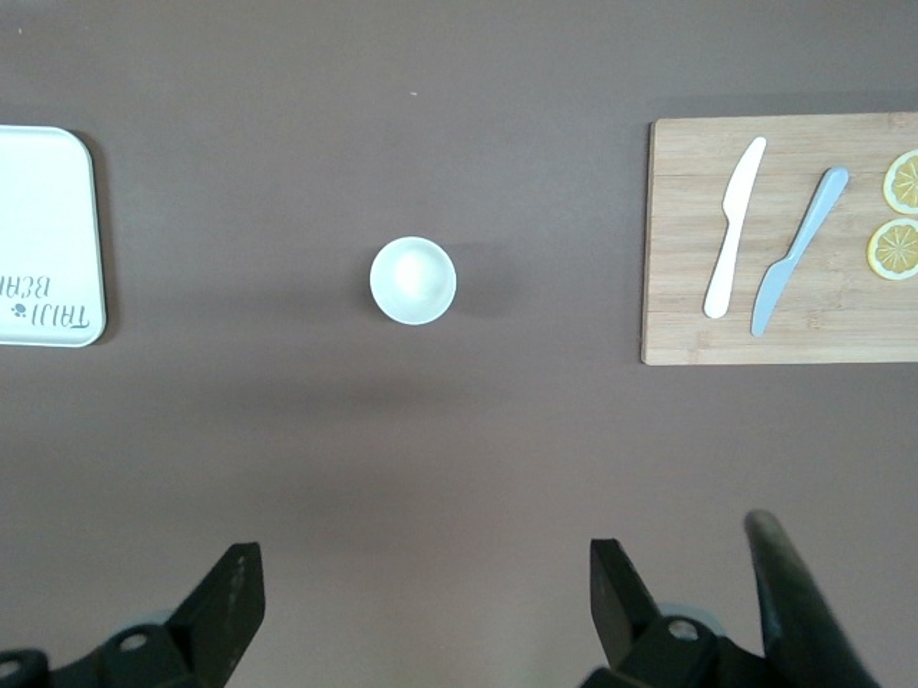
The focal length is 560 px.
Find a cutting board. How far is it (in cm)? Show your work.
Pixel: (839, 314)
Opposite edges: (780, 116), (780, 363)
Apparent span = 363 - 116 = 247 px
True span ≈ 23.9 cm
Depth = focal length × true span / apparent span = 560 × 23.9 / 247 = 54.2 cm
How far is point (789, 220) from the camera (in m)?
0.533
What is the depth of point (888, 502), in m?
0.600
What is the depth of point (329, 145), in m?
0.544
